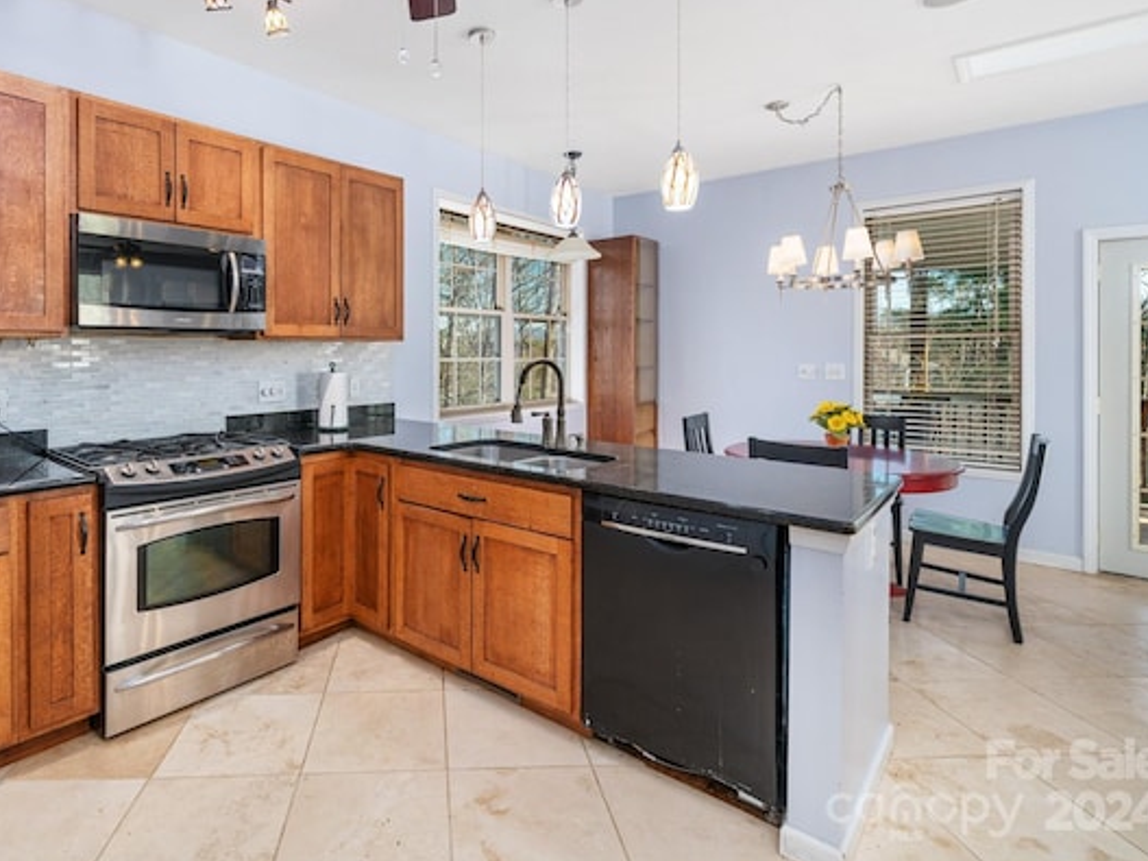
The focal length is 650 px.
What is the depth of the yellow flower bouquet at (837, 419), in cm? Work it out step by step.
Edges: (810, 420), (864, 420)
Actual span: about 29.8 cm
Span in the image = 864 - 810 = 54 px
Depth = focal length * actual span / span in the image = 650 * 29.8 / 54 = 358.7 cm
